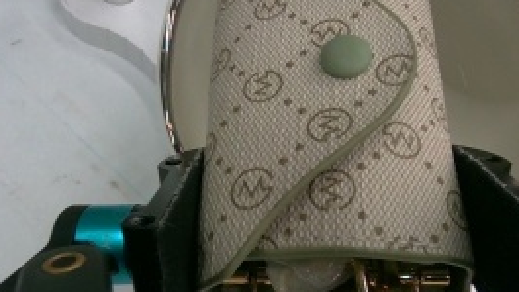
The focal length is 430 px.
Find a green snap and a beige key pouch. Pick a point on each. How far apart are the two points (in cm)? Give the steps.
Green snap: at (347, 59), depth ~ 9.2 cm
Beige key pouch: at (326, 132), depth ~ 8.8 cm
Gap in the image plane ~ 1.7 cm
Depth gap = 9.2 - 8.8 = 0.4 cm
Total distance = sqrt(gap in the image plane**2 + depth gap**2) = sqrt(1.7**2 + 0.4**2) = 1.7 cm
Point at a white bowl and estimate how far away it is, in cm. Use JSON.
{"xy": [490, 55], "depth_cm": 14.2}
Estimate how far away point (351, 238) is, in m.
0.081
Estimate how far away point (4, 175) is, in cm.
18.3
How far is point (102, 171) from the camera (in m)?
0.192
